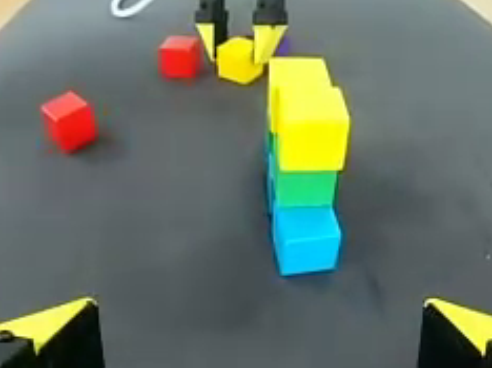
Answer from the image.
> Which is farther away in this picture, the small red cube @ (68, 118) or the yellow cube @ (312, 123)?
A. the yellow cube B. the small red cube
B.
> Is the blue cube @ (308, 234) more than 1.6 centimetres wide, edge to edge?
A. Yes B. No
A.
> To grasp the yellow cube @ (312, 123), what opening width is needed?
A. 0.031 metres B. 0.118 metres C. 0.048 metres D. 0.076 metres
A.
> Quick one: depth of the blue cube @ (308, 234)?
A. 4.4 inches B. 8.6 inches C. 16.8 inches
B.
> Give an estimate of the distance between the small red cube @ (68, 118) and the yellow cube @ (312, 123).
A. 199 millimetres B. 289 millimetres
A.
